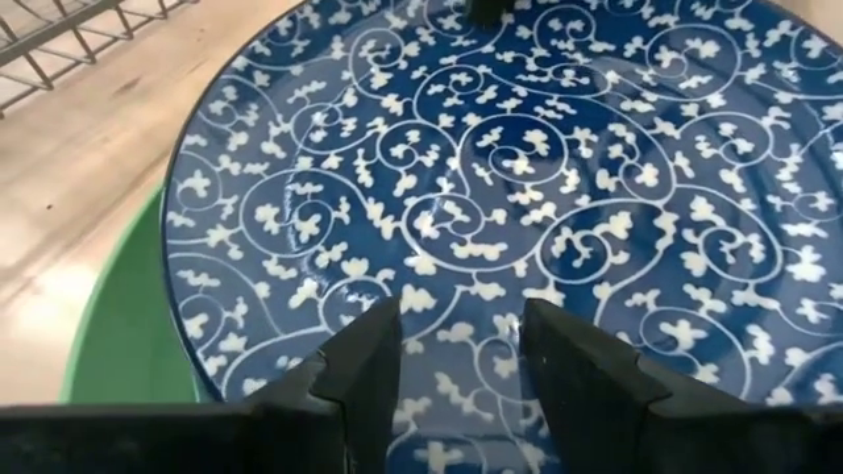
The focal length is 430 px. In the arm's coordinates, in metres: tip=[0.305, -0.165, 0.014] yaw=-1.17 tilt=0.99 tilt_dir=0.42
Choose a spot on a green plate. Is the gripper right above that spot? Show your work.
Green plate: pixel (109, 370)
Going straight down, the gripper lands at: (464, 319)
Error right in the picture: about -0.086 m
Error up in the picture: about -0.016 m
Picture right, in the arm's axes = (cos(yaw), sin(yaw)) = (cos(-1.17), sin(-1.17)) = (0.390, -0.921)
Picture up, in the arm's axes = (-sin(yaw), cos(yaw)) = (0.921, 0.390)
Move = error right * picture right + error up * picture up = -0.086 * (0.390, -0.921) + (-0.016) * (0.921, 0.390) = (-0.048, 0.073) m
New position = tip + move = (0.305, -0.165) + (-0.048, 0.073) = (0.257, -0.092) m
Length of the move = sqrt((-0.048)^2 + 0.073^2) = 0.087 m
Lined up (within 0.02 m)? 0.087 >= 0.02, so no
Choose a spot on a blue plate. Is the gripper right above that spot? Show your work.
Blue plate: pixel (577, 158)
Going straight down, the gripper lands at: (464, 319)
Error right in the picture: about 0.038 m
Error up in the picture: about 0.051 m
Picture right, in the arm's axes = (cos(yaw), sin(yaw)) = (cos(-1.17), sin(-1.17)) = (0.390, -0.921)
Picture up, in the arm's axes = (-sin(yaw), cos(yaw)) = (0.921, 0.390)
Move = error right * picture right + error up * picture up = 0.038 * (0.390, -0.921) + 0.051 * (0.921, 0.390) = (0.062, -0.015) m
New position = tip + move = (0.305, -0.165) + (0.062, -0.015) = (0.367, -0.180) m
Length of the move = sqrt(0.062^2 + (-0.015)^2) = 0.064 m
Lined up (within 0.02 m)? 0.064 >= 0.02, so no
